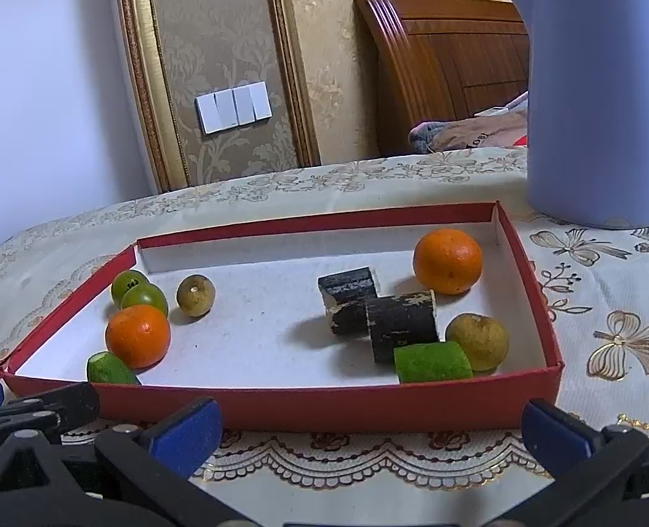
Work out how far the spot at pixel (257, 343) is from the blue kettle at (604, 105). I need it in mm. A rough figure will do. Number only. Answer: 316
Looking at this photo, what's the depth of the spot at pixel (459, 82)? I need it in mm. A rough figure will do. Number only. Answer: 1261
How far away does the blue kettle at (604, 105) sit from the point where this was shot? I need it in mm. A rough figure will do. Number only. Answer: 298
Find the depth of the spot at pixel (466, 142). I need it in mm. A rough figure will do. Number only. Answer: 1022
For my depth test, please say which of the spot at pixel (465, 424) and the spot at pixel (336, 32) is the farther object. Answer: spot at pixel (336, 32)
Looking at this photo, what's the depth of the spot at pixel (188, 309)? I need it in mm. A rough figure will do. Number only. Answer: 305
